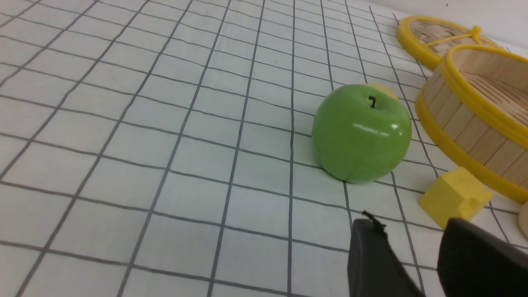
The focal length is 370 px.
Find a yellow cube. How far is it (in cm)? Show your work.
Position in the image: (453, 198)
Edge pixels: (433, 219), (475, 177)
Size in pixels = √((475 - 433)² + (219 - 177)²) = 59 px
Real size ≈ 5.0 cm
Distance from the camera = focal length × real size / size in pixels = 370 × 5.0 / 59 = 31.4 cm
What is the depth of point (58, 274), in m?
0.209
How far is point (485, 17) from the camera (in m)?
0.729
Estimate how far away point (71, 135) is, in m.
0.283
